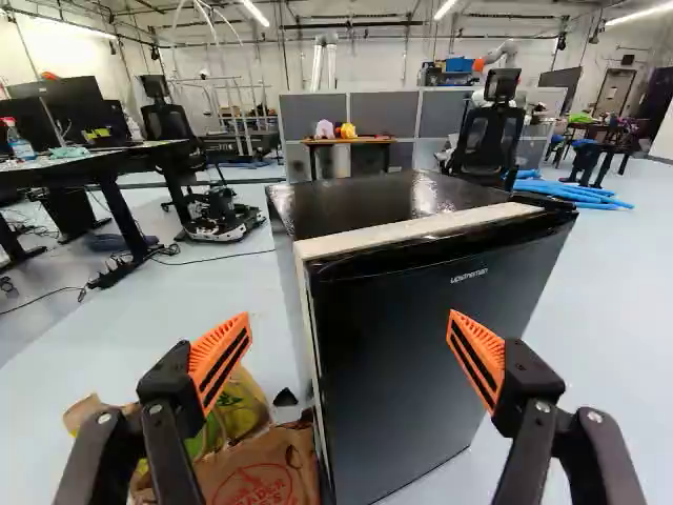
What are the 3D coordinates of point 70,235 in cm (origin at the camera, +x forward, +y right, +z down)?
(235.8, -268.0, -26.7)

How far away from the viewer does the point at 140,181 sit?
13.073ft

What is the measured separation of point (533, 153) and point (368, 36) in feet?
14.907

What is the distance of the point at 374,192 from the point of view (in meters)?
0.508

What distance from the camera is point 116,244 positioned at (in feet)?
7.047

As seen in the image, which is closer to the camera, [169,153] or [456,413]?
[456,413]

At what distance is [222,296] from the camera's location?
1491 mm

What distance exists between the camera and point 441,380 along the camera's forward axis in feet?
1.572

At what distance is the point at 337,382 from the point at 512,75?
6.302ft

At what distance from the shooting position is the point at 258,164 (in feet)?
16.056

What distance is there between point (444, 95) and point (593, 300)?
2.490 meters

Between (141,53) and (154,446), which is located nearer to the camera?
(154,446)

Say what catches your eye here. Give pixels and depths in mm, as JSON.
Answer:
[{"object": "shut black fridge", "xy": [421, 348], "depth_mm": 396}, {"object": "floor", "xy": [620, 338], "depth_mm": 1152}, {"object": "brown paper bag", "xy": [269, 473], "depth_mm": 561}]

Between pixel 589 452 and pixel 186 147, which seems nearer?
pixel 589 452

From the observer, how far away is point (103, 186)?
147.0cm

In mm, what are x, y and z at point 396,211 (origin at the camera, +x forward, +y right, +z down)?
(407, 80, -82)

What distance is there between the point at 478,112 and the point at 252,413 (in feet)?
6.600

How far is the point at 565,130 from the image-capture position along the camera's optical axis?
447.8cm
